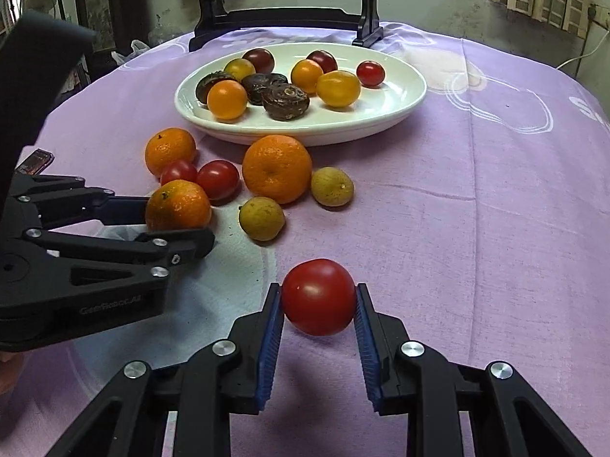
1. the red cherry tomato near (318,290) how wide
(A) 3 centimeters (B) 5 centimeters
(A) 3 centimeters
2. need distance the orange-yellow fruit near (275,165) to the white plate near (383,99)
(A) 10 centimeters (B) 17 centimeters
(B) 17 centimeters
3. Which is more close to camera, the red cherry tomato near (318,290) or the orange-yellow fruit near (275,165)?
(A) the red cherry tomato (B) the orange-yellow fruit
(A) the red cherry tomato
